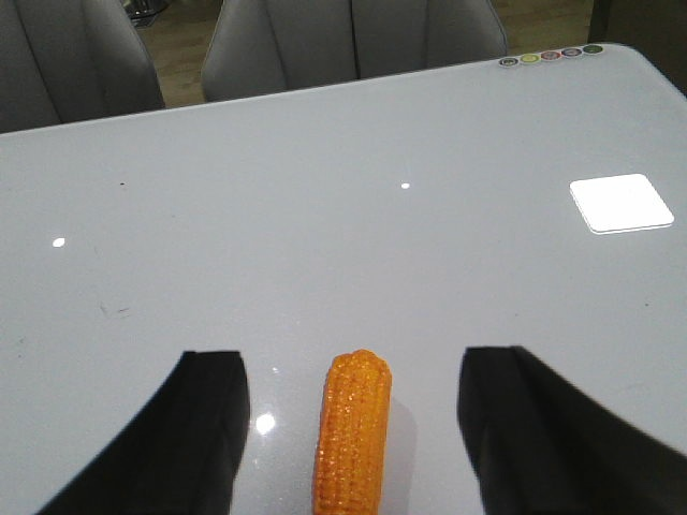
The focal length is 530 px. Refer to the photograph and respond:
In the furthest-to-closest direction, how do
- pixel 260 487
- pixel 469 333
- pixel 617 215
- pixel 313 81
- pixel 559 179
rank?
pixel 313 81 → pixel 559 179 → pixel 617 215 → pixel 469 333 → pixel 260 487

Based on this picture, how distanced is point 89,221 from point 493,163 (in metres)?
0.457

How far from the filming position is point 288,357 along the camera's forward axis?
431mm

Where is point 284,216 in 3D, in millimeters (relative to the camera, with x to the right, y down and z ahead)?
(-59, -31, 563)

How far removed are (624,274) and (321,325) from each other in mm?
257

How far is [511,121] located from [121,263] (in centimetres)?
46.8

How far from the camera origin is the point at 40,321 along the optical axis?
49.9cm

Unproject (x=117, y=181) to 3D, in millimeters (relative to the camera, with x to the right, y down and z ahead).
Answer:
(-274, -78, 655)

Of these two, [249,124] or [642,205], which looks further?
[249,124]

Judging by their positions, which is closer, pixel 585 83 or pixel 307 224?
pixel 307 224

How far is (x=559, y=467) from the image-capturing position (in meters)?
0.080

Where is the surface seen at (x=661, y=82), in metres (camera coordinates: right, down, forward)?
(0.392, -0.199, 0.649)

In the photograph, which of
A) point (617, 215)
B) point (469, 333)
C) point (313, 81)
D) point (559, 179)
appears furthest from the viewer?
point (313, 81)

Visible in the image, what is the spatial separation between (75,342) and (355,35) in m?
0.661

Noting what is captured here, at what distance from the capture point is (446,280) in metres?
0.468

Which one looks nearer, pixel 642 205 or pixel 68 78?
pixel 642 205

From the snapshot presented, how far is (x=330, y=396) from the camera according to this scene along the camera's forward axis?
35.6cm

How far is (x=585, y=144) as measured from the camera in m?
0.582

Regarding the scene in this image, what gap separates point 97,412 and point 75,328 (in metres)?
0.102

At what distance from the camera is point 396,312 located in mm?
448

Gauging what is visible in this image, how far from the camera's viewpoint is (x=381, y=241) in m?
0.514

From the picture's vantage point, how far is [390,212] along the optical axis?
544 millimetres

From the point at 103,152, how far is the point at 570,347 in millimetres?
610
